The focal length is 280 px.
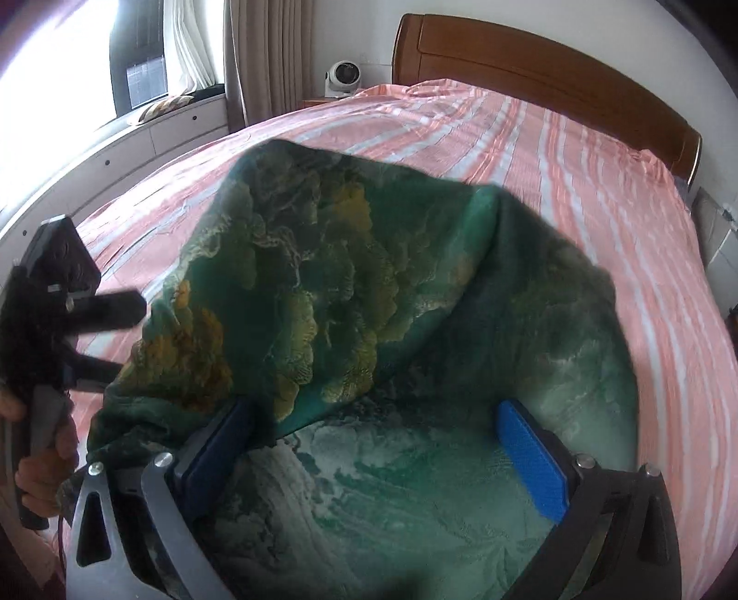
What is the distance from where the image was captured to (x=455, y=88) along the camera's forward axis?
104.5 centimetres

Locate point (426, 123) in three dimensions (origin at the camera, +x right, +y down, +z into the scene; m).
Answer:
(0.162, -0.606, 0.728)

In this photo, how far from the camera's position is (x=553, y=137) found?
2.688 feet

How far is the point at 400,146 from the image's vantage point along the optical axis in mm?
556

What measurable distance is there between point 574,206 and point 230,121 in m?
1.995

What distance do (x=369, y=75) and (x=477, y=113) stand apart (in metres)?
1.021

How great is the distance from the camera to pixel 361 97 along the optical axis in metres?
1.069

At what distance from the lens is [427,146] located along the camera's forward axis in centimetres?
58.3

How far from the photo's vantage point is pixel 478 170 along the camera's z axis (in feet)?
1.752

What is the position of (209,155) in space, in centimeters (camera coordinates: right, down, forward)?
(-37.7, -36.8, 49.0)

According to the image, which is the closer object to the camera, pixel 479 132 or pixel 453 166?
pixel 453 166

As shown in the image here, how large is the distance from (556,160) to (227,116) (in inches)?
76.06

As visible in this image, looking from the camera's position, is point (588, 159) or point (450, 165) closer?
point (450, 165)

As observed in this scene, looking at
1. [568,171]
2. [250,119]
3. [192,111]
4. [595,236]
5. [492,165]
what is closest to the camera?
[595,236]

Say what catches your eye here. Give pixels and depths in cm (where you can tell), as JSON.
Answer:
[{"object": "wooden headboard", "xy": [530, 55]}, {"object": "striped bed", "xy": [599, 184], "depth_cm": 68.8}, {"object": "small white fan", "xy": [342, 76], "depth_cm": 133.5}]

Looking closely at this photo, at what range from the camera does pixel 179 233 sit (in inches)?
12.24

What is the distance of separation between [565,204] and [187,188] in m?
0.770

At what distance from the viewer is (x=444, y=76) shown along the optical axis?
1.101m
